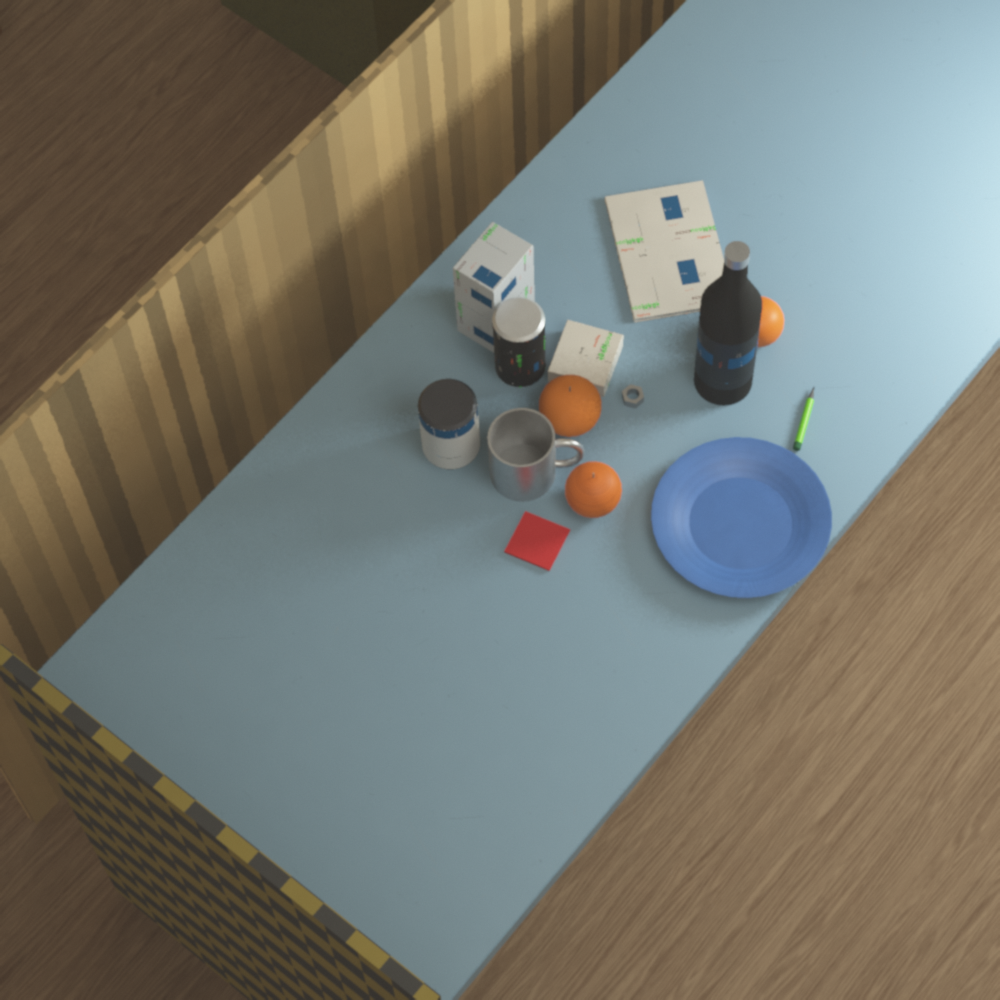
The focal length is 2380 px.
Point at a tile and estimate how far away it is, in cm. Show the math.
Pixel: (537, 541)
Edge pixels: (514, 531), (559, 550)
Size in pixels = √((559 - 514)² + (550 - 531)²) = 49 px
Actual size ≈ 6.2 cm
Depth = focal length × actual size / size in pixels = 2380 × 6.2 / 49 = 301.1 cm
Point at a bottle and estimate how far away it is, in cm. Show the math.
Pixel: (728, 331)
Edge pixels: (699, 319), (759, 327)
Size in pixels = √((759 - 699)² + (327 - 319)²) = 61 px
Actual size ≈ 7.3 cm
Depth = focal length × actual size / size in pixels = 2380 × 7.3 / 61 = 284.8 cm
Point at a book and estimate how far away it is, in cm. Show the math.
Pixel: (665, 248)
Edge pixels: (620, 261), (717, 238)
Size in pixels = √((717 - 620)² + (261 - 238)²) = 100 px
Actual size ≈ 13.4 cm
Depth = focal length × actual size / size in pixels = 2380 × 13.4 / 100 = 318.9 cm
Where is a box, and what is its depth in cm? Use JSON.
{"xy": [491, 280], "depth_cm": 297.7}
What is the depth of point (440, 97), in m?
3.328
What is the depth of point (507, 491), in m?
2.989
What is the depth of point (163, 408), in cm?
318.9
